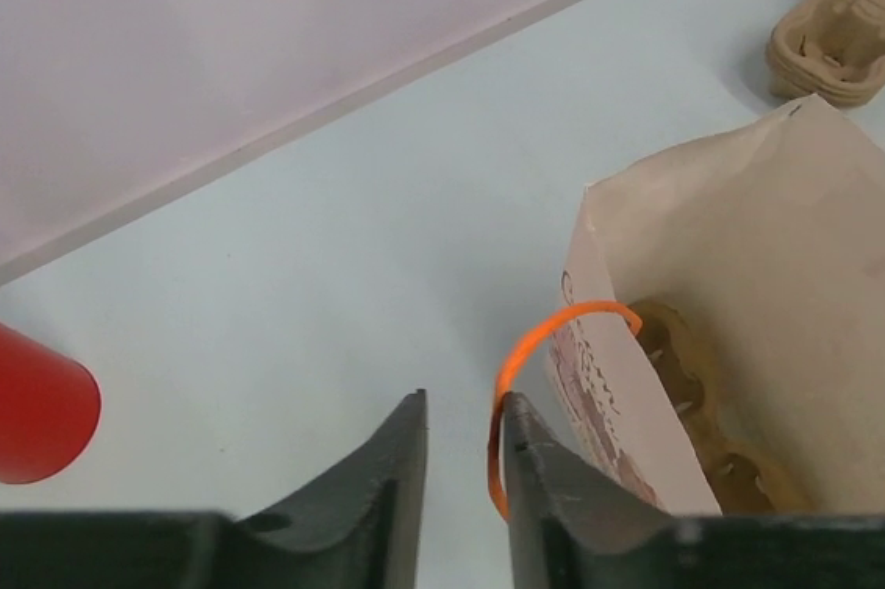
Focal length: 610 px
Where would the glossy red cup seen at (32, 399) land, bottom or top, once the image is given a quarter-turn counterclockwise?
Bottom
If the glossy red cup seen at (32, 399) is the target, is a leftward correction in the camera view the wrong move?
No
